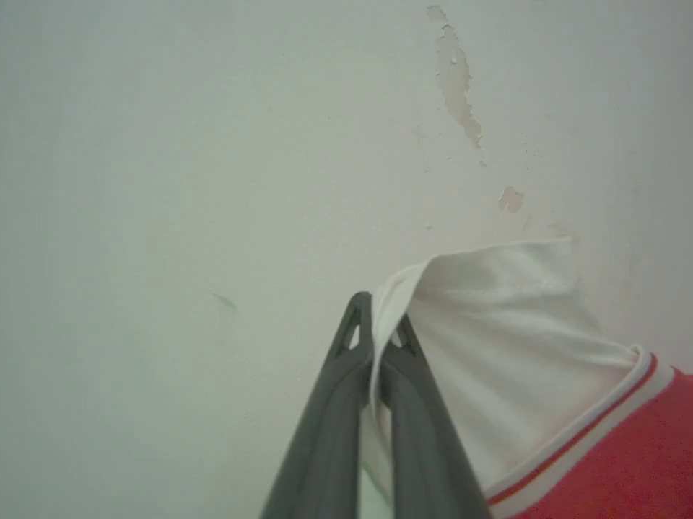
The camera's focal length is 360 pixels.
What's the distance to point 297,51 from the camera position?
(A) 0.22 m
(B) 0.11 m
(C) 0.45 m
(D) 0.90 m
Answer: A
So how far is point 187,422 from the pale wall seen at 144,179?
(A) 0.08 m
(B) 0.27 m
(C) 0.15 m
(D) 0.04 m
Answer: C
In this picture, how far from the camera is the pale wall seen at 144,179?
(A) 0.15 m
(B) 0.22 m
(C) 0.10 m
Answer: B
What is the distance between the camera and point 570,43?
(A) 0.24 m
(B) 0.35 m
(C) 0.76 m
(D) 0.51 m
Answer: A
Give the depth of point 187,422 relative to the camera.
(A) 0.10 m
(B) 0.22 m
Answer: B
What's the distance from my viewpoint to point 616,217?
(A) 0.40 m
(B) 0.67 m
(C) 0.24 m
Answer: C
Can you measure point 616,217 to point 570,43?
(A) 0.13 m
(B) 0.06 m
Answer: A
